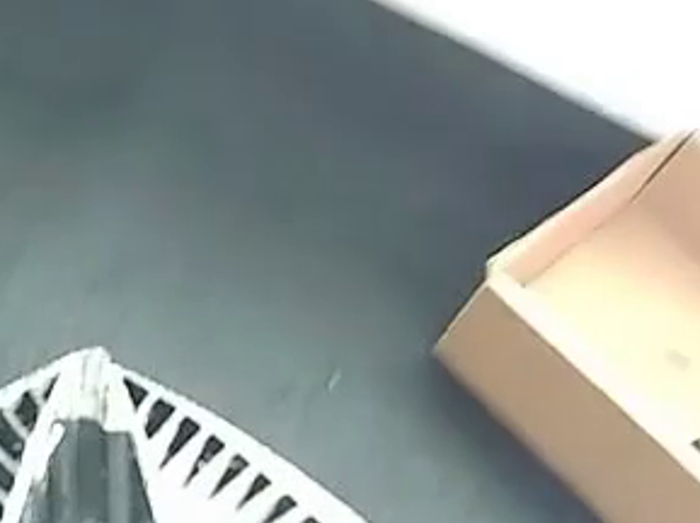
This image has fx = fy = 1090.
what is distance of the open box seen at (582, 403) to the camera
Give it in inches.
13.9
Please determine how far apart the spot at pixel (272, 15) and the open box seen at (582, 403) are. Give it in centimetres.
27.6
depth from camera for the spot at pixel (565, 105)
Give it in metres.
0.533
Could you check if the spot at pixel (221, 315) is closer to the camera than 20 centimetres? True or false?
false
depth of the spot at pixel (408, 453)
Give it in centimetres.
35.5
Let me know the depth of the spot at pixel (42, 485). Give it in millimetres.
107
